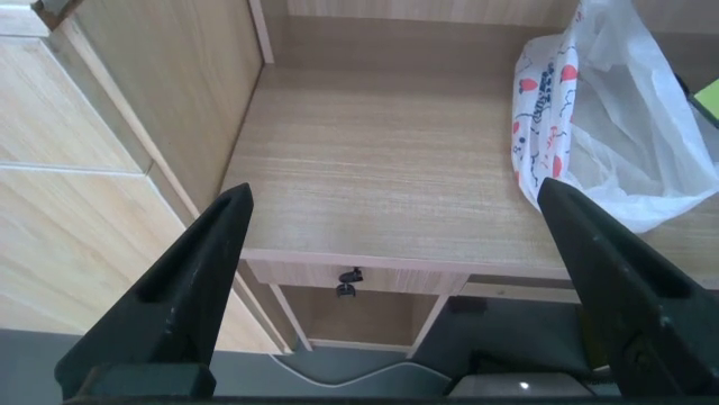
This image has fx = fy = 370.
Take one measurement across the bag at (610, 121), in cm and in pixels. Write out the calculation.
Physical span ~ 21.9 cm
Edges: (518, 183), (676, 78)
Apparent span = sqrt((676 - 518)**2 + (183 - 78)**2) = 190 px
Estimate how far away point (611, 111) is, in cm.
51.1
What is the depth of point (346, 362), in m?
0.969
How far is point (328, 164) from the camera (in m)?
0.462
